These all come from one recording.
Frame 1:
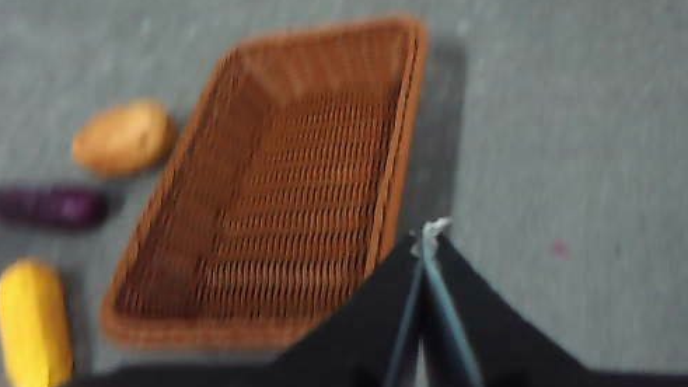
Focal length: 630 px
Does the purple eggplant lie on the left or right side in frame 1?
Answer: left
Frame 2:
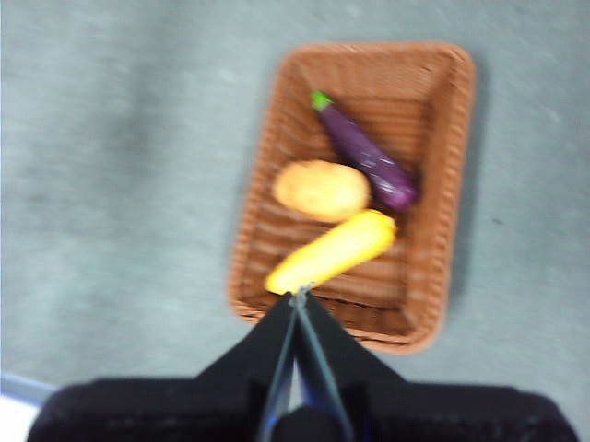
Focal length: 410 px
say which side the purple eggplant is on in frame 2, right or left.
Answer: right
